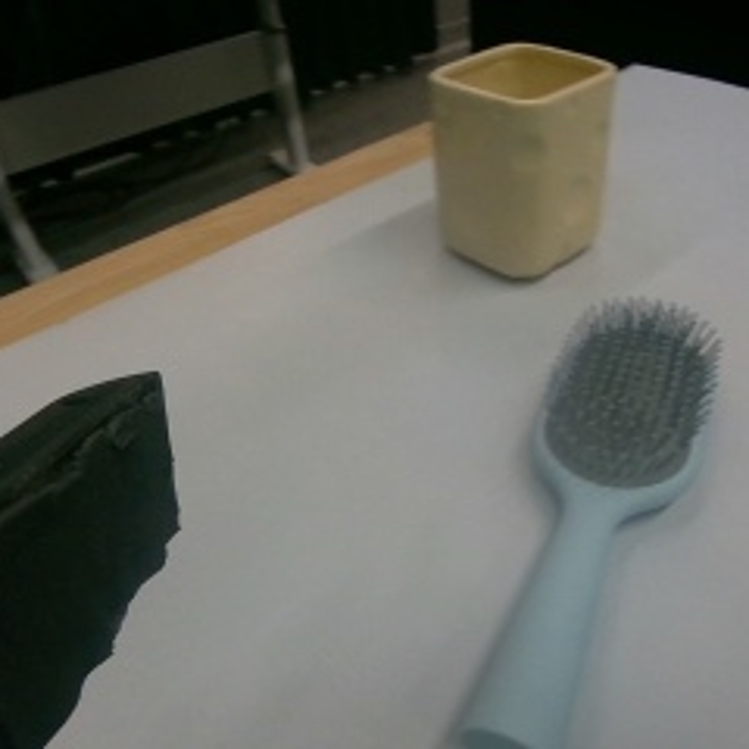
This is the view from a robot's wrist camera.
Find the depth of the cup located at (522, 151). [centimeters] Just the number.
35.2
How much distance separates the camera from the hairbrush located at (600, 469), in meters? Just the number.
0.272
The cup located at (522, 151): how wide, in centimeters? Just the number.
9.9
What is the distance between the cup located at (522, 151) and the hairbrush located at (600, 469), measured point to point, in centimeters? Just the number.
17.5
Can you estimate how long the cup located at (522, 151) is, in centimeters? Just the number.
14.0
